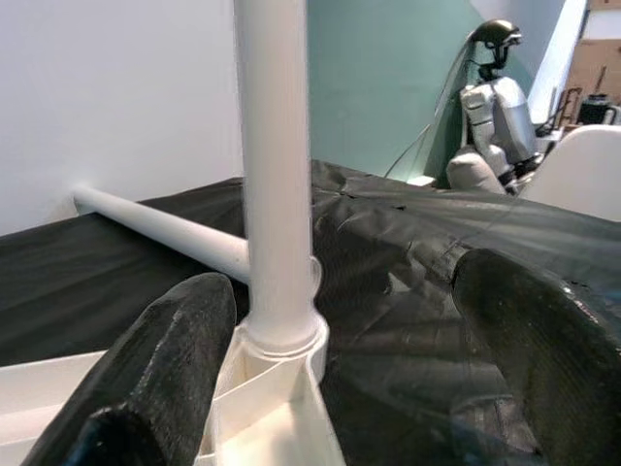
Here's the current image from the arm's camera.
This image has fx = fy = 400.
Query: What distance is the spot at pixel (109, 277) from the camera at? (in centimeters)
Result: Roughly 38.2 centimeters from the viewpoint.
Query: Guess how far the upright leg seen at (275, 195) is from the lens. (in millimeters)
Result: 215 millimeters, roughly.
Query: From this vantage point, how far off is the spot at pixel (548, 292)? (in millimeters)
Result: Estimated at 72 millimeters.
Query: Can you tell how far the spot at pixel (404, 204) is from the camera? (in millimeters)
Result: It's roughly 529 millimeters from the lens.
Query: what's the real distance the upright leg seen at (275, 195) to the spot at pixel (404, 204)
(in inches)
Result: Around 13.6 inches, point to point.
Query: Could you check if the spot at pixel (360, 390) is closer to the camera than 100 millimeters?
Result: No
